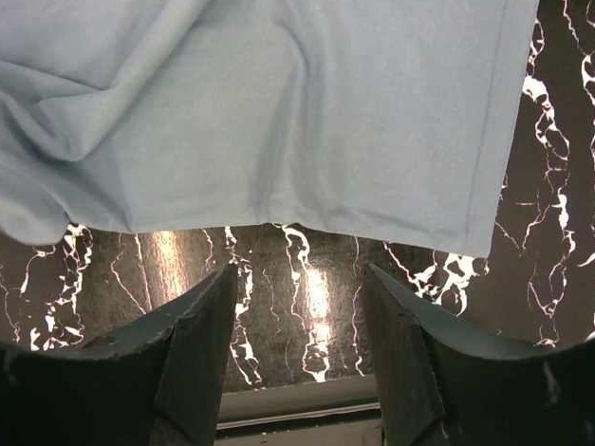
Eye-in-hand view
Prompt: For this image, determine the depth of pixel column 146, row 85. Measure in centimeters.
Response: 28.1 centimeters

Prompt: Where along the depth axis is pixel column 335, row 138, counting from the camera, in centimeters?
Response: 29.6 centimeters

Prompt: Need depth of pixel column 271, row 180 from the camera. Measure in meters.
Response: 0.299 meters

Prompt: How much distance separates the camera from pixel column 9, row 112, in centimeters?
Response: 28.4 centimeters

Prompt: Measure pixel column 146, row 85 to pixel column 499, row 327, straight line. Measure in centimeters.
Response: 35.9 centimeters

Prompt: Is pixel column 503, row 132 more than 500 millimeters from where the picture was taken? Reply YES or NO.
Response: NO

